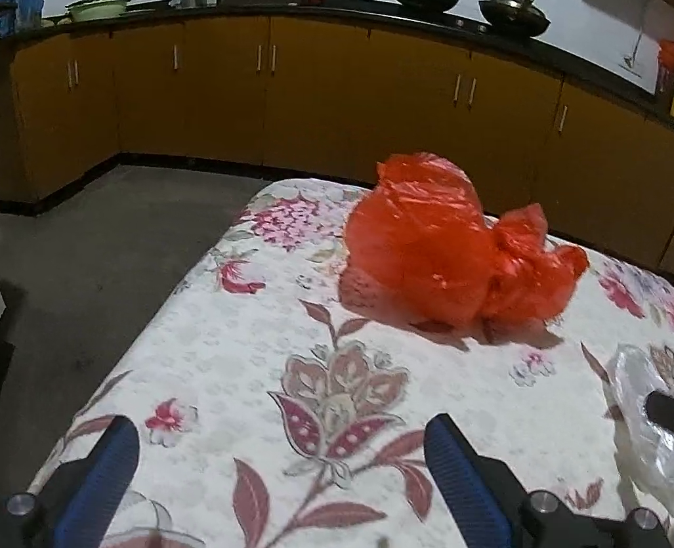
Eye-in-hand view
Does the spot at 434,362 or the spot at 556,488 sit farther from the camera? Answer in a sentence.
Answer:
Of the spot at 434,362 and the spot at 556,488, the one with the larger depth is the spot at 434,362.
Which object has the greater depth, the spot at 4,136 or the spot at 144,33? Answer in a sentence.
Answer:
Checking the spot at 4,136 against the spot at 144,33, the farther from the camera turns out to be the spot at 144,33.
What distance is the spot at 471,528 from the camera at? Answer in a sentence.
Answer:
The depth of the spot at 471,528 is 75 millimeters.
Need depth of the spot at 60,236 from the camera. Answer in a sentence.
Answer:
From the viewpoint of this photo, the spot at 60,236 is 1188 millimeters away.
